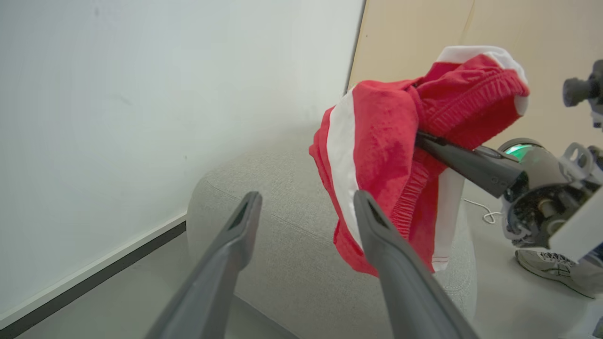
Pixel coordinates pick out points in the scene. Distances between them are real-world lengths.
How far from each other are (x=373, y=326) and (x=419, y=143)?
29.2 cm

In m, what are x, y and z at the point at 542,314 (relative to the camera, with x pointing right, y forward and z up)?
(0.744, 0.655, -0.418)

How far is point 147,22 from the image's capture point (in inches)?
18.55

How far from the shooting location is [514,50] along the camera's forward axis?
1044mm

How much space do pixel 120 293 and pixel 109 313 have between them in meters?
0.05

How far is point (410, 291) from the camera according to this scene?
0.202 ft

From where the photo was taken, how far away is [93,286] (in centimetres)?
55.3

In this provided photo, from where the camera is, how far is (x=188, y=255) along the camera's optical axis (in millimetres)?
687

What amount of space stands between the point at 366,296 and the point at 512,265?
874 millimetres

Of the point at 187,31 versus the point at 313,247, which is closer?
the point at 313,247

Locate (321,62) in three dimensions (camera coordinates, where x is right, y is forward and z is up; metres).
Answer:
(0.100, 1.157, 0.599)

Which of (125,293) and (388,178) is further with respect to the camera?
(125,293)

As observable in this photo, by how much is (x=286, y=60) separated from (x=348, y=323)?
910mm

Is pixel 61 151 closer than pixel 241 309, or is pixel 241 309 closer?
pixel 61 151

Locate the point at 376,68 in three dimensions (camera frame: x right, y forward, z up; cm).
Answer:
(44.0, 134.5, 65.9)

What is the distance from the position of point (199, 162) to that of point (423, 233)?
2.274ft

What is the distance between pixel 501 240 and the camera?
942 mm

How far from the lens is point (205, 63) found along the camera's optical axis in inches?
24.58

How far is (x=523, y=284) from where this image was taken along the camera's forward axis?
0.75 m

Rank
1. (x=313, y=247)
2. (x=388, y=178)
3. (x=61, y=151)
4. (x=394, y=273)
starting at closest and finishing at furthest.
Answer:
(x=394, y=273), (x=388, y=178), (x=313, y=247), (x=61, y=151)

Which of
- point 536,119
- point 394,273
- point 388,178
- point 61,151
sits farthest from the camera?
point 536,119

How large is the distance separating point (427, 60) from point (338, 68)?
1.582 ft

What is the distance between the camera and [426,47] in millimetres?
1194
